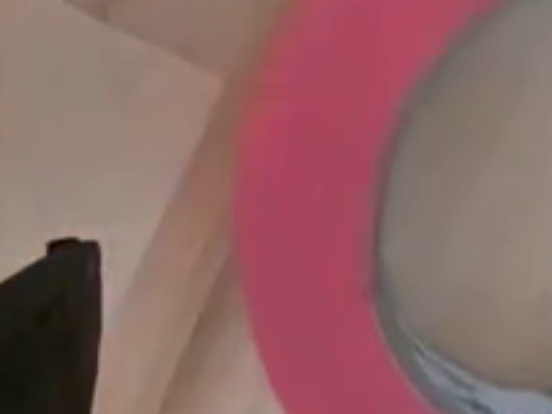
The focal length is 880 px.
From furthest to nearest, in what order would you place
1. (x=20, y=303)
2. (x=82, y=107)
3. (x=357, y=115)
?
(x=82, y=107), (x=357, y=115), (x=20, y=303)

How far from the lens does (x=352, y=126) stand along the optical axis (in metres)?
0.123

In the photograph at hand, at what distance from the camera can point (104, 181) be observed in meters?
0.148

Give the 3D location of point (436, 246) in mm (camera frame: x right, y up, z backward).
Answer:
(28, -7, -155)

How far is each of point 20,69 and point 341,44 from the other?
55mm

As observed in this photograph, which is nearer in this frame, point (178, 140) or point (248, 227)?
point (248, 227)

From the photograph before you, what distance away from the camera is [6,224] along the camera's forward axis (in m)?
0.148

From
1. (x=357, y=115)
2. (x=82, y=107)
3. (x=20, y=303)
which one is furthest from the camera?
(x=82, y=107)

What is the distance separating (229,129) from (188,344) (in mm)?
39

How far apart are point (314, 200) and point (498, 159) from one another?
0.141 feet

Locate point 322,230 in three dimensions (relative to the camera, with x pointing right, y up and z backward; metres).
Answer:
(0.006, -0.003, -0.126)

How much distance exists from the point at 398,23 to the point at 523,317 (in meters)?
0.066

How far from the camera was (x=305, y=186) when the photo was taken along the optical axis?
0.408ft

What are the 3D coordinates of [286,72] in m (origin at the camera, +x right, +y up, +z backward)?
(0.001, 0.019, -0.121)

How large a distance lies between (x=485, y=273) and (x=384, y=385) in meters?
0.035

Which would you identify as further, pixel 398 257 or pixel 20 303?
pixel 398 257

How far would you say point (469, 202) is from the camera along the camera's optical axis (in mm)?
153

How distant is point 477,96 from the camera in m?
0.149

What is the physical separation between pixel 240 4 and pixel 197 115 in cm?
2.0

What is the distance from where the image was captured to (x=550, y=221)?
0.155m

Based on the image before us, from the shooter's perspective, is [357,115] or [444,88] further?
[444,88]

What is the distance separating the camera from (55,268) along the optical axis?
9.7 cm

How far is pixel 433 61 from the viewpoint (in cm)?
12.2
